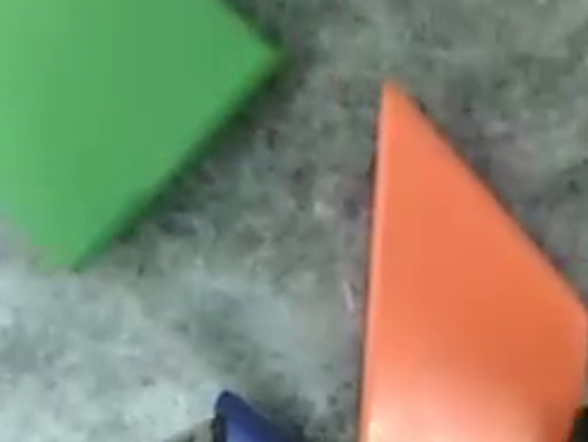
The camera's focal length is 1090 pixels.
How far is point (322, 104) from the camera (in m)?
0.126
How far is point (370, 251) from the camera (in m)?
0.130
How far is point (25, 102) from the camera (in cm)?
12.1
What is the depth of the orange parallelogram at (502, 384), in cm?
12.2
